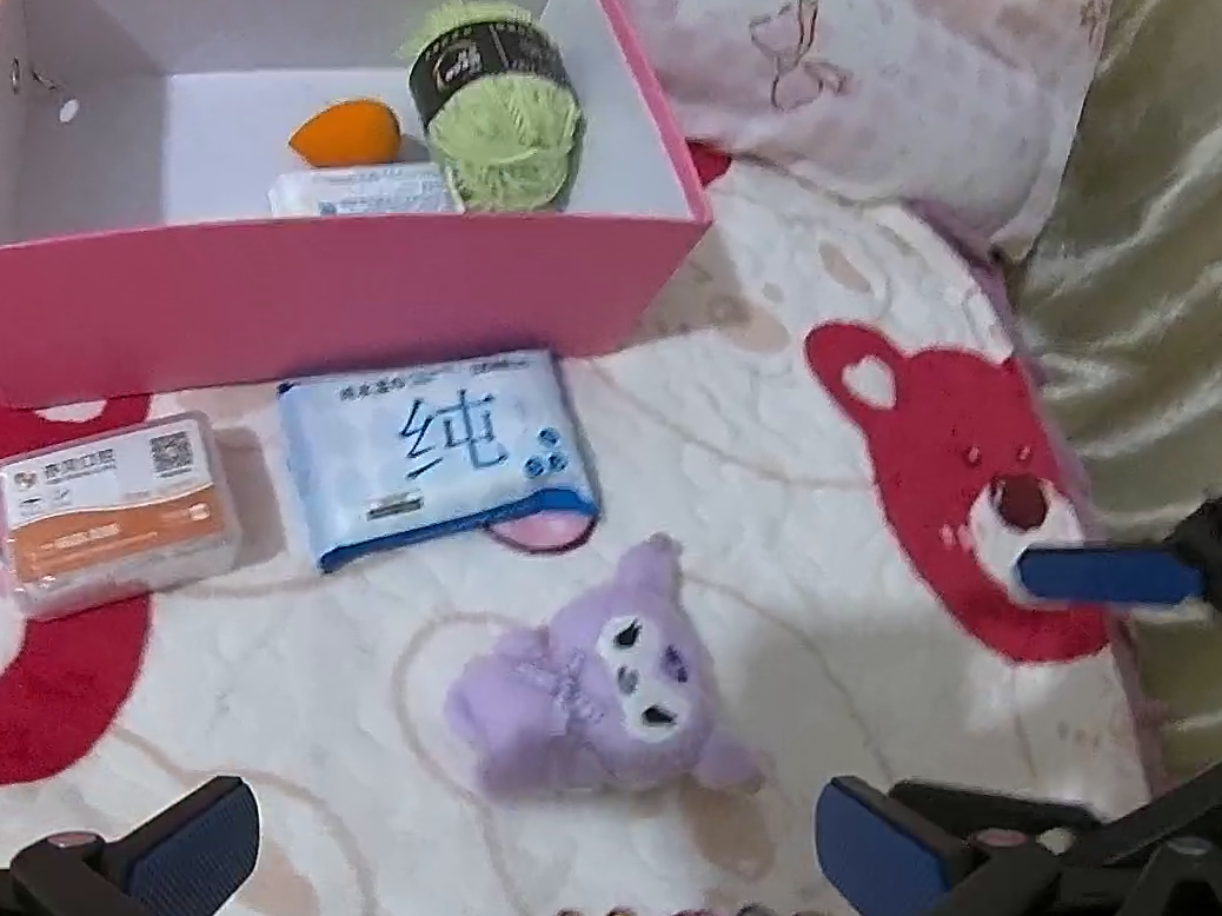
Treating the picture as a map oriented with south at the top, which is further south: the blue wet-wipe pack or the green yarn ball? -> the green yarn ball
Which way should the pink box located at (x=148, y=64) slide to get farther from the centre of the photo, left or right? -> left
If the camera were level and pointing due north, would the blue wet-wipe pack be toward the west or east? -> west
